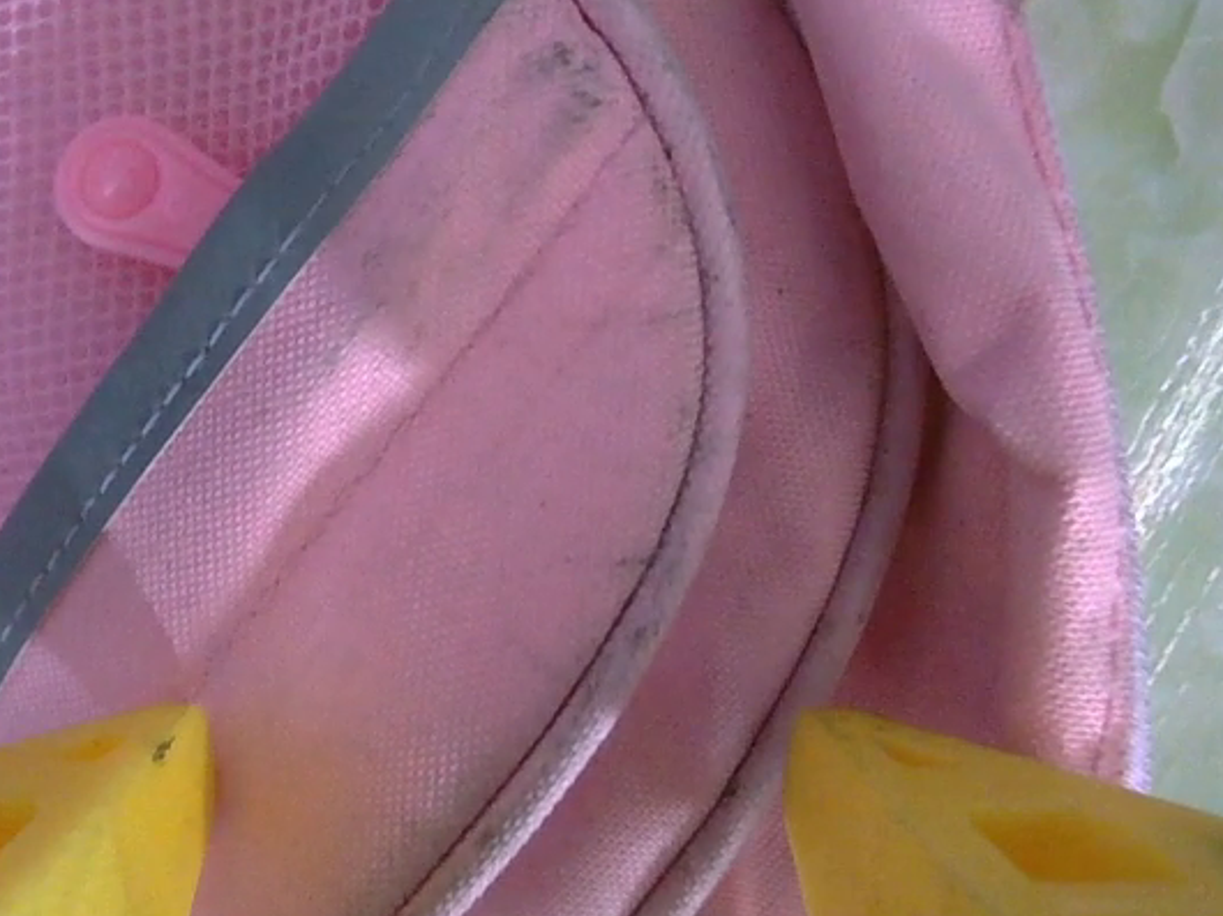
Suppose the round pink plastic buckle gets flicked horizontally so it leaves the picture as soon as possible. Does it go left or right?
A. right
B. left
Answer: B
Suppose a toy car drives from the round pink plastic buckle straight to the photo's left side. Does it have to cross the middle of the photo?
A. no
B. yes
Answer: A
